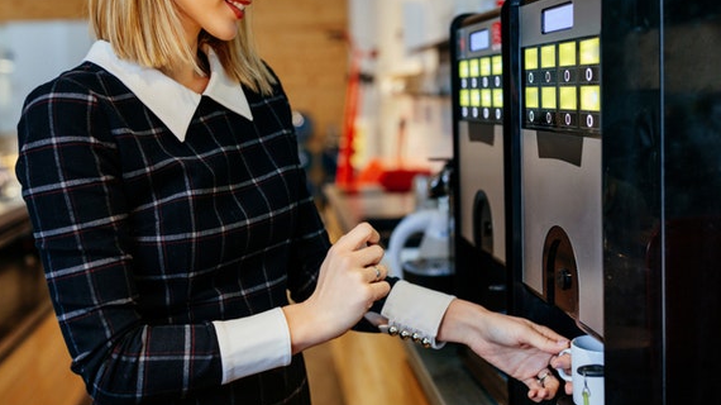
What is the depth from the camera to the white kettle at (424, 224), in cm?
183.0
